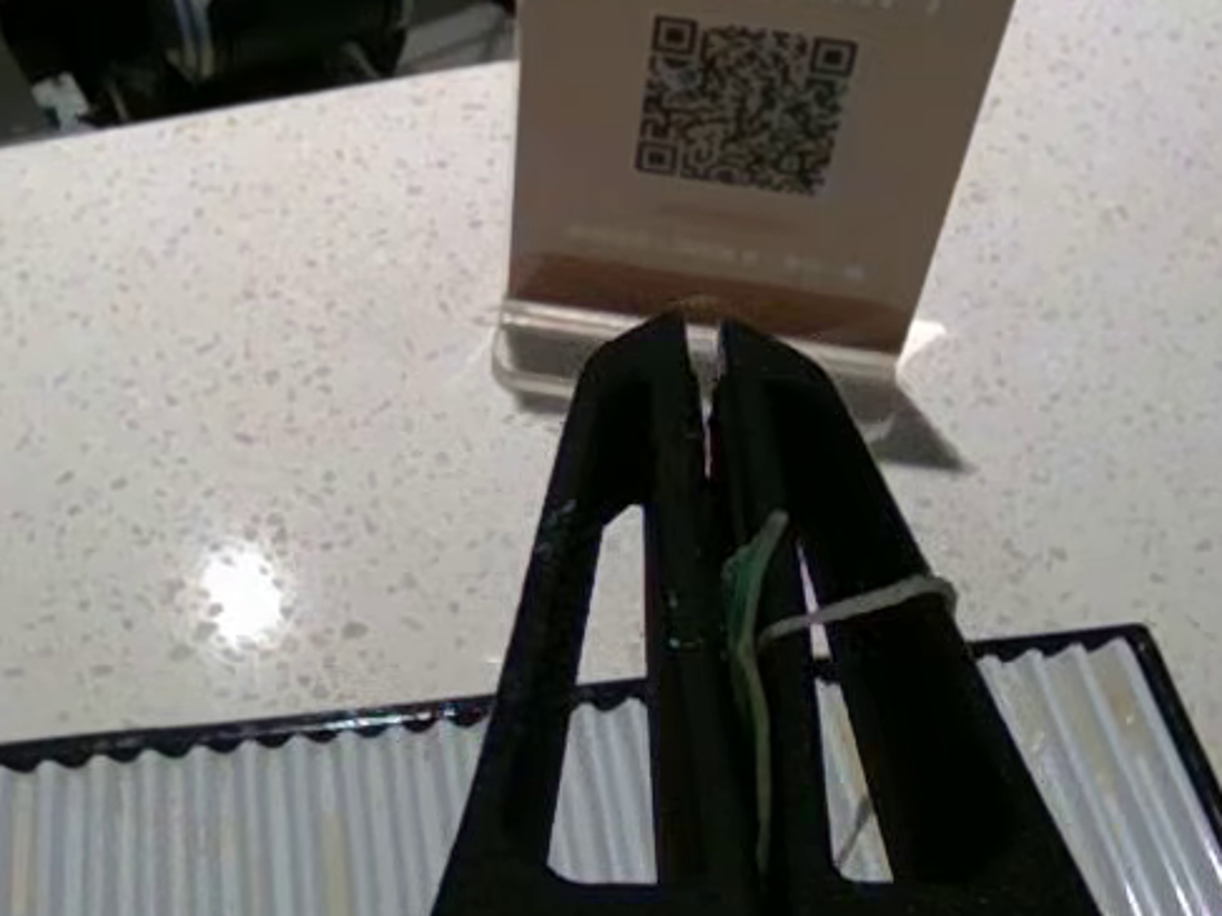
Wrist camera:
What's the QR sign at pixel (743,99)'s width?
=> roughly 4.4 centimetres
